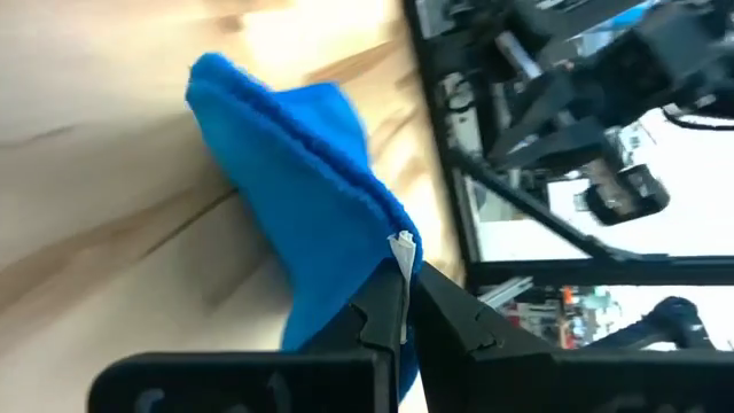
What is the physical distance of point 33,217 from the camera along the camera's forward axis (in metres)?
0.122

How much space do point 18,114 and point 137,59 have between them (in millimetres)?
52

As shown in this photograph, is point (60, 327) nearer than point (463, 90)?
Yes

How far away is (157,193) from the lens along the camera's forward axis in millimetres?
162

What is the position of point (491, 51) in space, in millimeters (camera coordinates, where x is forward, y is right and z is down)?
(456, 150, -196)

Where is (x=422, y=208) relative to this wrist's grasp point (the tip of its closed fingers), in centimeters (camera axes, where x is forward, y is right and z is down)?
(36.9, 5.7, -2.2)

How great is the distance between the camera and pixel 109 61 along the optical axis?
0.487ft

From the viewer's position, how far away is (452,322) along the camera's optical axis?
0.219 feet

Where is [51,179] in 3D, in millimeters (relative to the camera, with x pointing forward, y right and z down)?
(128, -111, -11)

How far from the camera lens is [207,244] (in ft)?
0.601

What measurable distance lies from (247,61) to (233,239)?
0.106m

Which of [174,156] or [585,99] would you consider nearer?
[174,156]

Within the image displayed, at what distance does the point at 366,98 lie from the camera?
0.360 m

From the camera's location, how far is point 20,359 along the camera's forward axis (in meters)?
0.117

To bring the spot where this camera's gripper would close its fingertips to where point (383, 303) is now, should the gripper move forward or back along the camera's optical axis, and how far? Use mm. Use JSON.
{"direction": "back", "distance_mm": 34}

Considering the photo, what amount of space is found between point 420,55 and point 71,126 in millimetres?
449

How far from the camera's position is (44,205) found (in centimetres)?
12.5

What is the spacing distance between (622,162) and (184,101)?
289 millimetres

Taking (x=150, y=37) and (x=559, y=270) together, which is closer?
(x=150, y=37)

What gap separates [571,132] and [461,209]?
0.342 metres

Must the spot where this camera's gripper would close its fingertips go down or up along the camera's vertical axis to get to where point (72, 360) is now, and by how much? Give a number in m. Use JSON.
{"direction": "down", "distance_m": 0.034}

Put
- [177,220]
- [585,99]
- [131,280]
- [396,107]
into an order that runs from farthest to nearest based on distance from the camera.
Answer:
[396,107] → [585,99] → [177,220] → [131,280]

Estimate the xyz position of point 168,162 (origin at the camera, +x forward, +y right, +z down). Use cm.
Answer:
(16.8, -9.2, -2.2)

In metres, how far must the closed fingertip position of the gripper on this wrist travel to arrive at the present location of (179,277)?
0.114

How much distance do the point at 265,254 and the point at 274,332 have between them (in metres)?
0.047

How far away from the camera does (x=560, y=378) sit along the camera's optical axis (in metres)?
0.035

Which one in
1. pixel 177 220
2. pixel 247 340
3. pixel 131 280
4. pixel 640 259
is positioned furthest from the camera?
pixel 640 259
